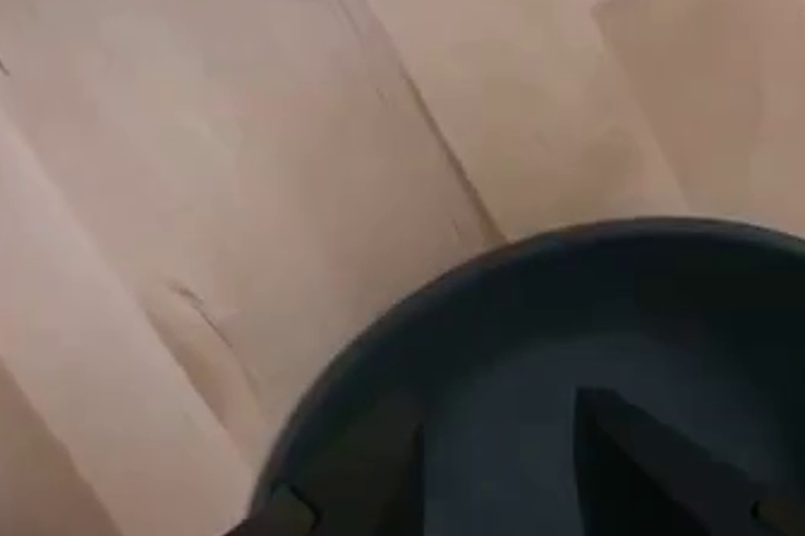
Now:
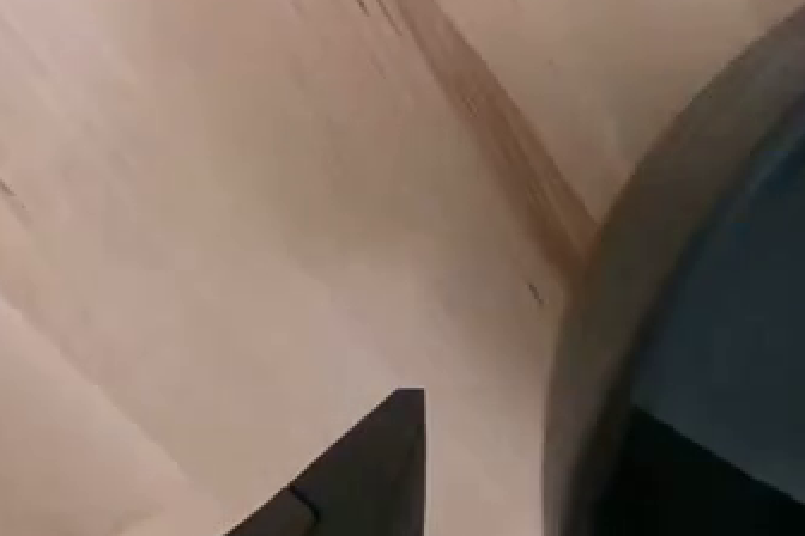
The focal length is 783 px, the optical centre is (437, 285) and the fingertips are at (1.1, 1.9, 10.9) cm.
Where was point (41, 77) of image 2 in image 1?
[289, 319]
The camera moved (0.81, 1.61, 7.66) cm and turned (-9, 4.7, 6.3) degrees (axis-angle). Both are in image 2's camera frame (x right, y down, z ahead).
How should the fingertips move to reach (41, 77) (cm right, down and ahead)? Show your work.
Match in image 1: (289, 319)
Lens distortion: small
With the camera's turn undone = (289, 319) rotated by (9, -4.7, -6.3) degrees = (218, 215)
Parallax in x = 218 - 41 = 177 px
Pixels from centre = 218 - 437 = -219 px
Depth = (focal length · move right - pixels from centre · move ahead) / parallax = (783 · 0.81 - (-219) · 7.66) / 177 = (634.23 - (-1677.54)) / 177 = 2311.77 / 177 = 13.1 cm
Right of the camera = (x - centre x) · depth / focal length = (41 - 437) · 13.1 / 783 = -6.6 cm
Down from the camera = (y - centre y) · depth / focal length = (77 - 285) · 13.1 / 783 = -3.5 cm
Offset = (right, down, depth) - fingertips = (-6.6, -3.5, 13.1) - (1.1, 1.9, 10.9) = (-7.7, -5.4, 2.2) cm
Between the fingers? no
